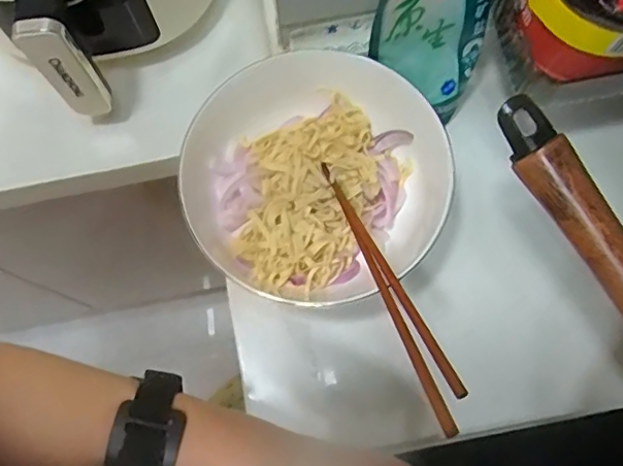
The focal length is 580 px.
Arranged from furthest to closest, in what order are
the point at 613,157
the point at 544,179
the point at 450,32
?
the point at 613,157 > the point at 450,32 > the point at 544,179

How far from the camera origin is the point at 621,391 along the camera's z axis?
468mm

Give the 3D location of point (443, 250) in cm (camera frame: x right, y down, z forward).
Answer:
(11.6, 1.5, 50.9)

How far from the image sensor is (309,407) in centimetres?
47.3

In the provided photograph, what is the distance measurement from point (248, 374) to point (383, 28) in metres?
0.292

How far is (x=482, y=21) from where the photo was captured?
1.526 ft

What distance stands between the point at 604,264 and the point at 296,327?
0.824 feet

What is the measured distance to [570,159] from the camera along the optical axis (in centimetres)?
31.6

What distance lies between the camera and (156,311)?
50.39 inches

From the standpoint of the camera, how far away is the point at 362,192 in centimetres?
48.1

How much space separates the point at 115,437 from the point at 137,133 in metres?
0.329

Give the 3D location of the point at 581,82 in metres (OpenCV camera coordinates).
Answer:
(0.200, -0.111, 0.427)

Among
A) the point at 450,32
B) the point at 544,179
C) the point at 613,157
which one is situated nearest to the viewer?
the point at 544,179

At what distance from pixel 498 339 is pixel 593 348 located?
0.259 feet

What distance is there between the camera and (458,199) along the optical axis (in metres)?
0.526

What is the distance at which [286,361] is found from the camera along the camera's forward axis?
1.578 ft

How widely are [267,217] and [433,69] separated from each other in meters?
0.188

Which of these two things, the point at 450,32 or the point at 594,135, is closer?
the point at 450,32

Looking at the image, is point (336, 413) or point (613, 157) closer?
point (336, 413)

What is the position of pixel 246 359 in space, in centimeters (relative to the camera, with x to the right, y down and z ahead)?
(-5.4, 10.4, 47.4)

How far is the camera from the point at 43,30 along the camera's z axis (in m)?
0.425

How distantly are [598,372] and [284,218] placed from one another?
11.39 inches

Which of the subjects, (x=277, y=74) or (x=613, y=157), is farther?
(x=613, y=157)
